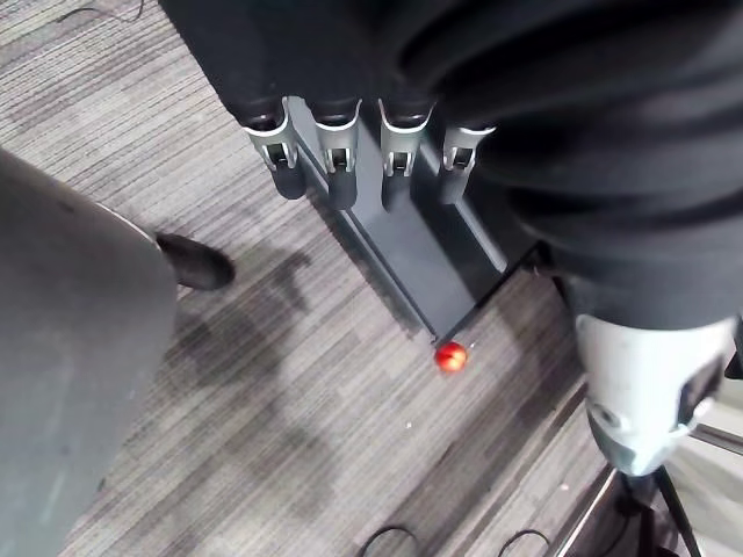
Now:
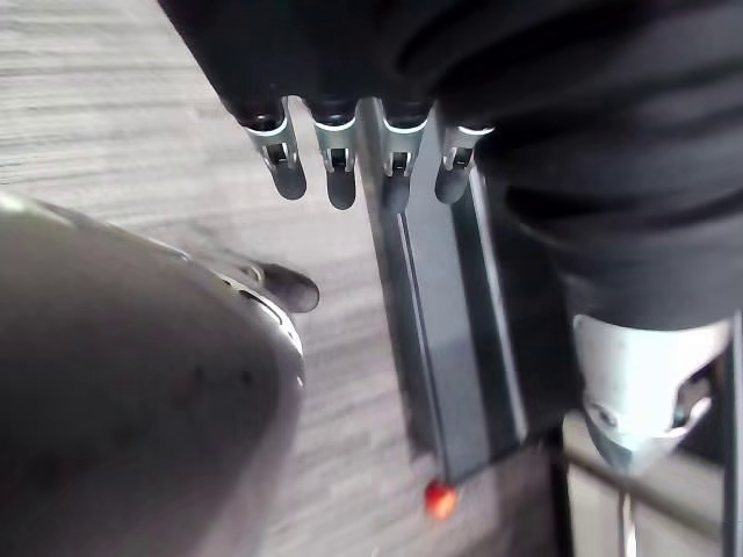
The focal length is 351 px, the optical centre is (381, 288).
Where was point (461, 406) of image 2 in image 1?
[424, 267]
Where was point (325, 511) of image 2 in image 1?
[345, 412]
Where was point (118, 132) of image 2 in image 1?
out of view
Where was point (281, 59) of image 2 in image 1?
on the gripper
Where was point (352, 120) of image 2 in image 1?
on the gripper
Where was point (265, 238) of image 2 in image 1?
[137, 182]
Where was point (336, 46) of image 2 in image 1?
on the gripper
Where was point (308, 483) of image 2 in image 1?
[316, 396]
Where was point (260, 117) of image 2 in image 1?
on the gripper
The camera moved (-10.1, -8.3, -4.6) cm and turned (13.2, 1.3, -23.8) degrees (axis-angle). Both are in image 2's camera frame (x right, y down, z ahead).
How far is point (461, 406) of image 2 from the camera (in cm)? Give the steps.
Same point in image 1: (424, 267)
Lens distortion: small
With the camera's turn undone = (424, 267) rotated by (-13.2, -1.3, 23.8) degrees = (405, 364)
Disparity in x = 405 - 461 = -56 px
Pixels from centre = 405 - 381 = 24 px
Depth = (focal length * move right - pixels from centre * move ahead) / disparity = (351 * (-10.1) - 24 * (-4.6)) / (-56) = (-3545.1 - (-110.4)) / (-56) = -3434.7 / (-56) = 61.3 cm
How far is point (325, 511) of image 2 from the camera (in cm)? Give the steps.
Same point in image 1: (345, 412)
Lens distortion: small
With the camera's turn undone = (345, 412) rotated by (-13.2, -1.3, 23.8) degrees = (262, 480)
Disparity in x = 262 - 325 = -63 px
Pixels from centre = 262 - 381 = -119 px
Depth = (focal length * move right - pixels from centre * move ahead) / disparity = (351 * (-10.1) - (-119) * (-4.6)) / (-63) = (-3545.1 - 547.4) / (-63) = -4092.5 / (-63) = 65.0 cm
